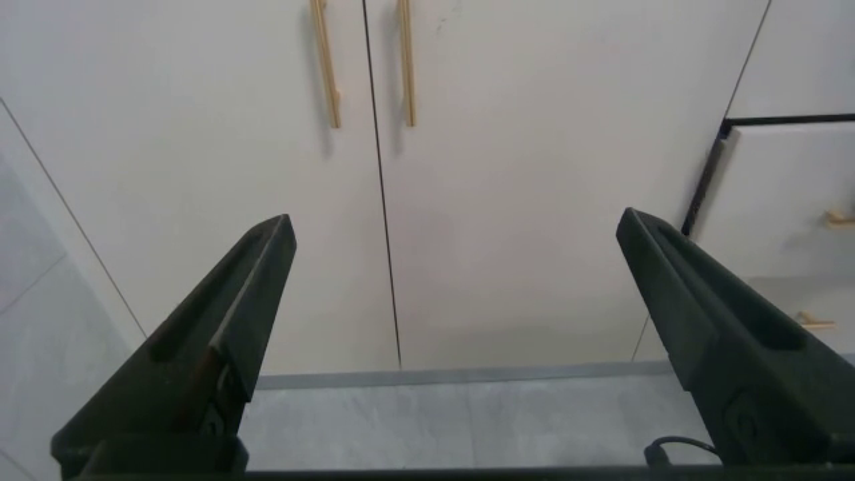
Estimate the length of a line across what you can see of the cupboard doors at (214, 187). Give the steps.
True size ~ 40.0 cm
Edges: (59, 187), (380, 187)
Size in the image = 380 - 59 = 321 px
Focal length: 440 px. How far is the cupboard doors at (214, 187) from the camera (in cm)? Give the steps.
Distance = focal length * true size / size in the image = 440 * 40.0 / 321 = 54.8 cm
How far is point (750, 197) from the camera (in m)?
0.564
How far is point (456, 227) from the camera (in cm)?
58.6
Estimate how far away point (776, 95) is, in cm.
48.8
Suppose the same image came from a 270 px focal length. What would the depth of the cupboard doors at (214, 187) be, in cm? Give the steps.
Distance = focal length * true size / size in the image = 270 * 40.0 / 321 = 33.6 cm
